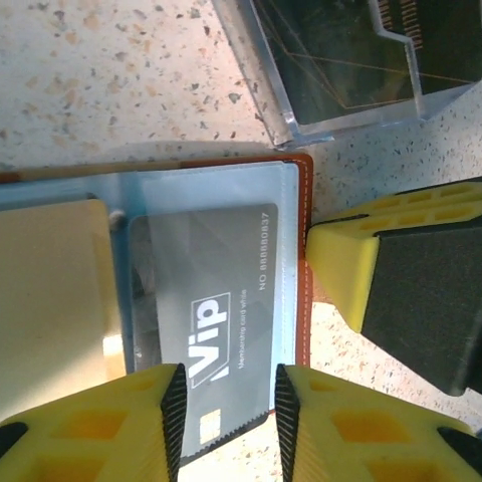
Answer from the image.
**In which direction, leftward or rightward from the camera, would a sideways sweep of the pale yellow card at [25, 301] bring it into contact with the grey VIP card at [206, 271]?
1. rightward
2. leftward**
1. rightward

**A tool is carried from the grey VIP card at [206, 271] straight over to the pale yellow card at [25, 301]. Does it head left or right in the picture?
1. left
2. right**
1. left

